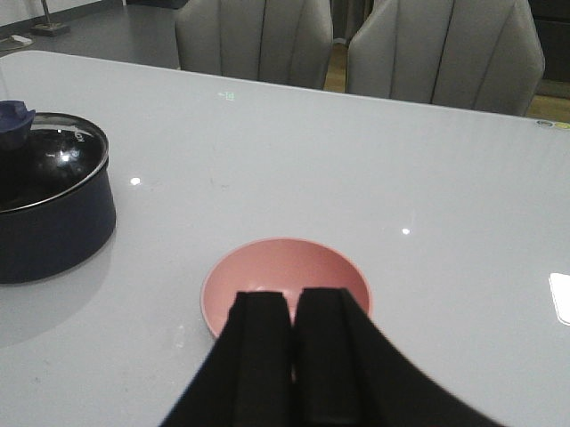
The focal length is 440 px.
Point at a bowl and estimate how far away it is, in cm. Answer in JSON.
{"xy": [281, 264], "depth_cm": 40.6}
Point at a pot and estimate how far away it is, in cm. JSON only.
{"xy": [58, 215], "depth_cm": 40.1}
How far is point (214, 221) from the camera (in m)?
0.518
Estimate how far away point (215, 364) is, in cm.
8.3
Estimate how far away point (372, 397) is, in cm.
7.2
